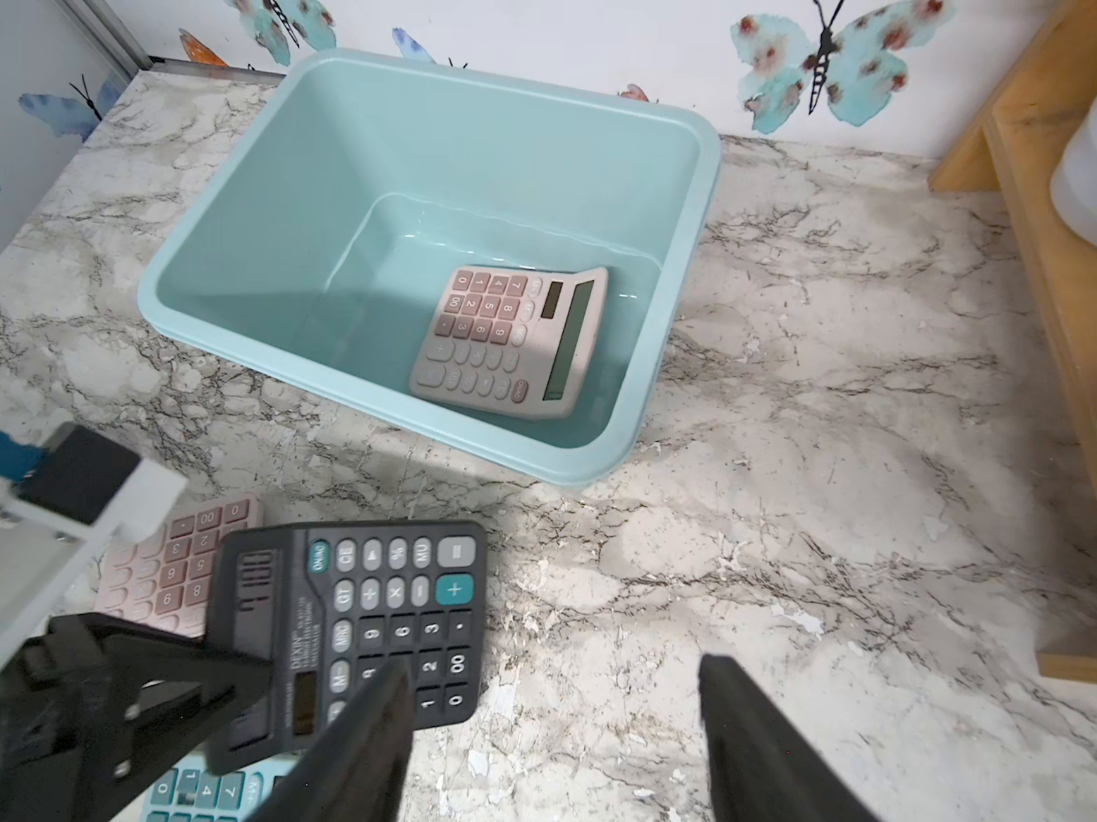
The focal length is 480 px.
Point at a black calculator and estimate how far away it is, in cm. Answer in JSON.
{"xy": [331, 597], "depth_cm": 25.5}
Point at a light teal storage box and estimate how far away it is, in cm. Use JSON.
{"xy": [401, 171], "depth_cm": 38.0}
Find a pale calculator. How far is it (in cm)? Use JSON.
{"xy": [505, 357], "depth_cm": 36.1}
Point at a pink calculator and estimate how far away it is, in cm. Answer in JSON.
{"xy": [156, 574], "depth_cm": 33.8}
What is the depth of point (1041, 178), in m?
0.311
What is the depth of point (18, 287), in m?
0.469
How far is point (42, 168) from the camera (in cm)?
54.3
